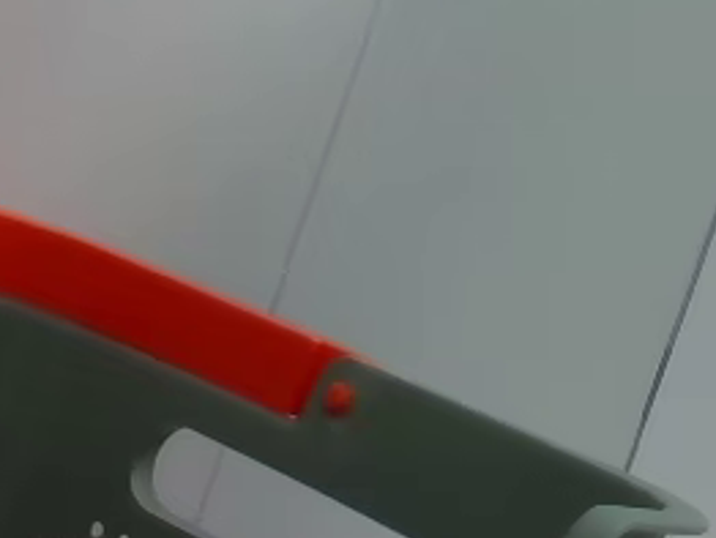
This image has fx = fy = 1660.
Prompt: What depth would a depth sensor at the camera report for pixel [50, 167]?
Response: approx. 0.533 m

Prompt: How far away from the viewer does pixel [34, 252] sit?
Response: approx. 0.493 m

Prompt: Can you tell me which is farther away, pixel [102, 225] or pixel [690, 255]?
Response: pixel [690, 255]

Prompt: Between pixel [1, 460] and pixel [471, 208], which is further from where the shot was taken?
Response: pixel [471, 208]

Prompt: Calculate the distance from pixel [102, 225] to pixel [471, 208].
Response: approx. 0.218 m

